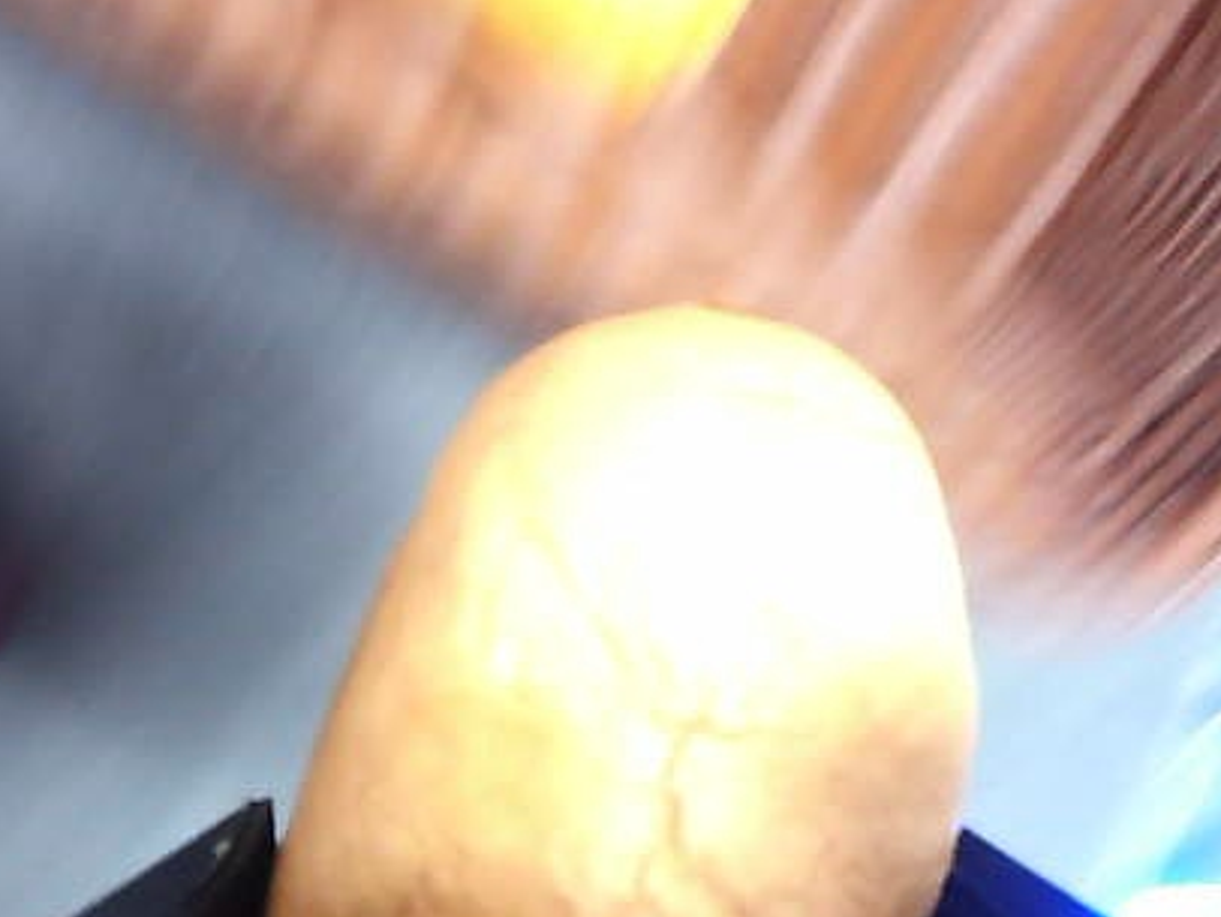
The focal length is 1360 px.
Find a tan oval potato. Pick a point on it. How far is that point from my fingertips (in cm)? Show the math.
Where the fingertips would meet: at (575, 842), depth ~ 13.3 cm
Tan oval potato: at (624, 834), depth ~ 10.9 cm
Ahead = object depth - fingertip depth = 10.9 - 13.3 = -2.4 cm
Right of the fingertips ~ 0.4 cm
Down from the fingertips ~ -0.6 cm
Total distance = sqrt(ahead**2 + right**2 + down**2) = sqrt((-2.4)**2 + 0.4**2 + (-0.6)**2) = 2.5 cm
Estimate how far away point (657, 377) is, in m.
0.120
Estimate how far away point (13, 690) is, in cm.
26.2
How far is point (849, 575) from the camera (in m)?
0.113
